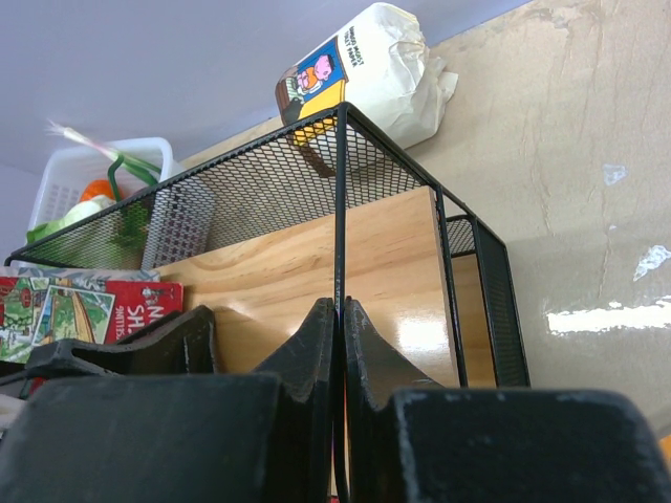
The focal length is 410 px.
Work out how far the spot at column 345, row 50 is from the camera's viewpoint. 33.6 cm
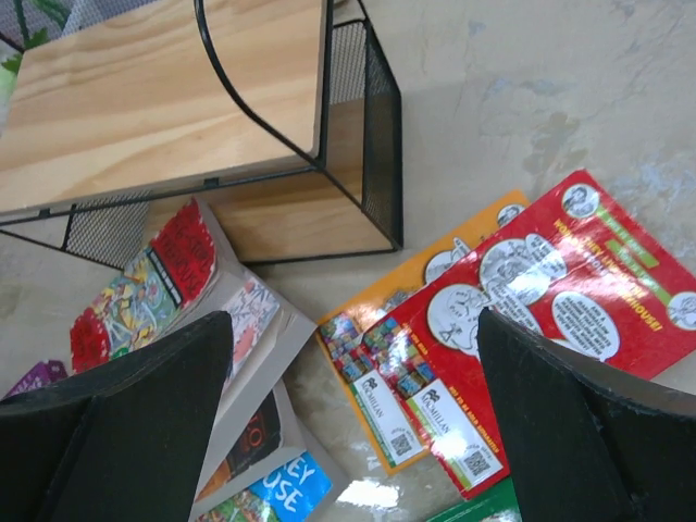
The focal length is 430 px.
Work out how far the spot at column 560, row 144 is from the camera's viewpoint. 34.3 cm
